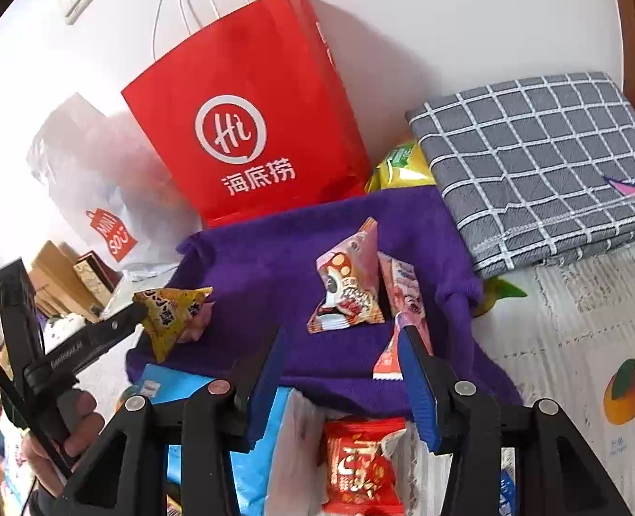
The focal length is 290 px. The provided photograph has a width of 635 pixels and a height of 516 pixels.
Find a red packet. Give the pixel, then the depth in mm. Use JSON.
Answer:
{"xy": [362, 466], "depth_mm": 139}

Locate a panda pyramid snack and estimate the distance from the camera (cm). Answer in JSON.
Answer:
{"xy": [350, 286], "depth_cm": 20.3}

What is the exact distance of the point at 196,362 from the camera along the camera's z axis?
26.9 cm

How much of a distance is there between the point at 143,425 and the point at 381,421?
14.0cm

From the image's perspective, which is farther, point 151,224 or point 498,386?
point 151,224

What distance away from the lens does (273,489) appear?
12.2cm

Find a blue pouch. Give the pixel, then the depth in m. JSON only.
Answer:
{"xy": [269, 462], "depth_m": 0.130}

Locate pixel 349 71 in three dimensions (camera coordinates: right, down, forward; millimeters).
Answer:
(35, -235, 312)

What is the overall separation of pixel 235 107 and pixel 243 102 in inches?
0.43

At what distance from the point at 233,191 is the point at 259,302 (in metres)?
0.142

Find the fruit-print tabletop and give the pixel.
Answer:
(596, 314)

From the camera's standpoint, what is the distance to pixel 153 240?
0.384 m

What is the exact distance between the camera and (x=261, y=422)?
0.076m

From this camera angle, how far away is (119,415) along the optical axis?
0.060 metres

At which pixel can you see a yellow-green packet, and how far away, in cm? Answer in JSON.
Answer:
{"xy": [400, 168], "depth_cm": 30.6}

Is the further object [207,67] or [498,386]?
[207,67]

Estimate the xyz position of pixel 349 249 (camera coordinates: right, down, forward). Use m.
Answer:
(0.025, -0.007, 0.223)

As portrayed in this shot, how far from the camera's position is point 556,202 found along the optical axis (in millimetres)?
198

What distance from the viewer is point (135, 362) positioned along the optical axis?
0.860 feet

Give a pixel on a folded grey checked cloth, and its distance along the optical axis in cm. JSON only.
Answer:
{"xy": [539, 163], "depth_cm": 22.7}

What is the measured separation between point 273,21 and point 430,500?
0.384m

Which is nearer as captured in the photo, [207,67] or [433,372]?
[433,372]

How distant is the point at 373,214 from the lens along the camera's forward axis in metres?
0.308
